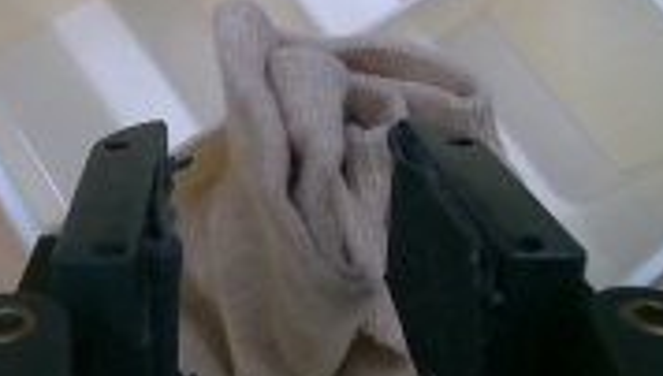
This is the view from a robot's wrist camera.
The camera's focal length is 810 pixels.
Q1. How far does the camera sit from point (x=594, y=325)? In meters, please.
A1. 0.07 m

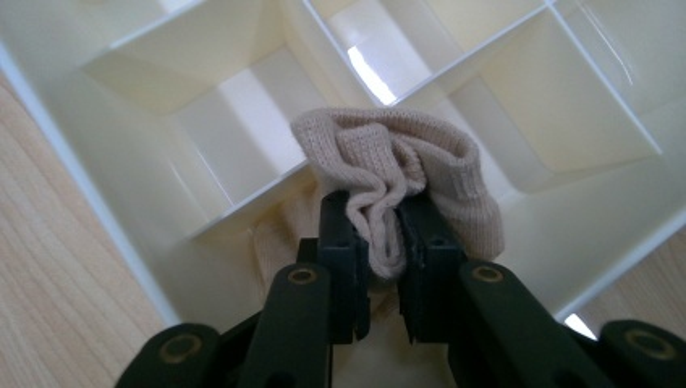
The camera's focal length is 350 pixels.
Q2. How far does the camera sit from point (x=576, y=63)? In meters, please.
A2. 0.11 m

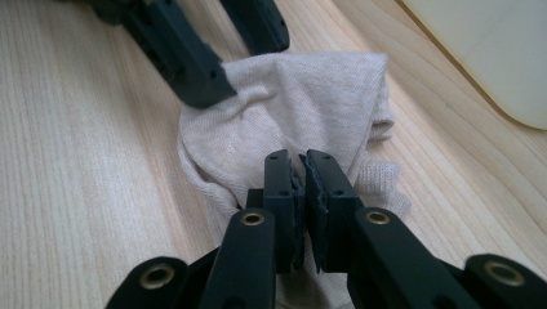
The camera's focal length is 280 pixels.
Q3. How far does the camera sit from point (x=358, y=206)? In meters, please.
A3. 0.07 m

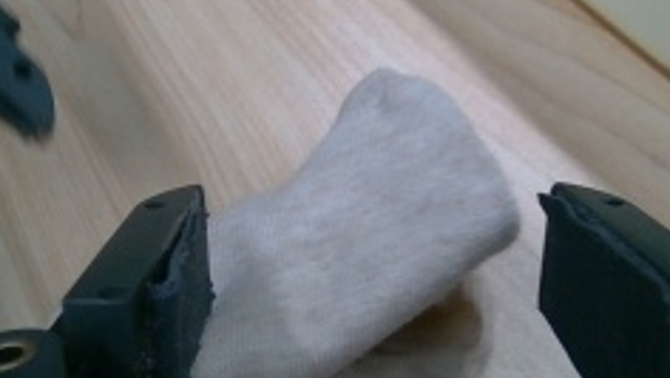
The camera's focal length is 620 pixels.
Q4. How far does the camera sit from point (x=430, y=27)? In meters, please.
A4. 0.19 m

